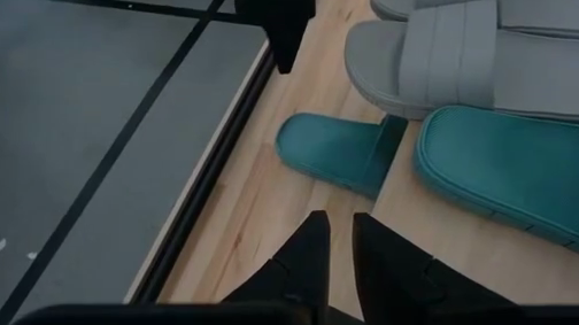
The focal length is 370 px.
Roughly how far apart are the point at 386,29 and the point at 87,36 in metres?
2.379

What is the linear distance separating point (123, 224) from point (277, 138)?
1239 mm

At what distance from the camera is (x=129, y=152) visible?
5.628ft

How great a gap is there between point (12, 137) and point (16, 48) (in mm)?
740

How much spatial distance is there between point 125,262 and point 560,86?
1.483 metres

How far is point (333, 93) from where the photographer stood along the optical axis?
0.558m

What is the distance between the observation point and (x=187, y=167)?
1.601m

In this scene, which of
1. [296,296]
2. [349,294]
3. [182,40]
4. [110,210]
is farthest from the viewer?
[182,40]

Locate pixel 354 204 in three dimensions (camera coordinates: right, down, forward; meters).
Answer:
(0.081, 0.053, 0.460)

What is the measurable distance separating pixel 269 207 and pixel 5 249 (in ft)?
5.272

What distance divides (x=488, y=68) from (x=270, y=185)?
0.302 meters

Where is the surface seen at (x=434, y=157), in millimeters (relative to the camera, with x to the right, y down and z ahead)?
(110, -3, 275)

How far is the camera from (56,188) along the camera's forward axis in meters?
1.682

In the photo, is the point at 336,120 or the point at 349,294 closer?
the point at 349,294

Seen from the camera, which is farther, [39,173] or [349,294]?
[39,173]

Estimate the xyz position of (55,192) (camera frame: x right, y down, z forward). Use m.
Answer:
(-1.031, 0.133, 1.675)

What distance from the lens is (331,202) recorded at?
0.468 meters

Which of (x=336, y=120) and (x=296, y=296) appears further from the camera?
(x=336, y=120)

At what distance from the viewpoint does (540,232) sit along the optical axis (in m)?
0.249

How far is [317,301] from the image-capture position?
0.063 meters

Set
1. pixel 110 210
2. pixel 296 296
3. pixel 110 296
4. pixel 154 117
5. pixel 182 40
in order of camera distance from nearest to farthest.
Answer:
pixel 296 296 < pixel 110 296 < pixel 110 210 < pixel 154 117 < pixel 182 40

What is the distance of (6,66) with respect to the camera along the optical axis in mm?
2239

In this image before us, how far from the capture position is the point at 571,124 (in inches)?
10.72
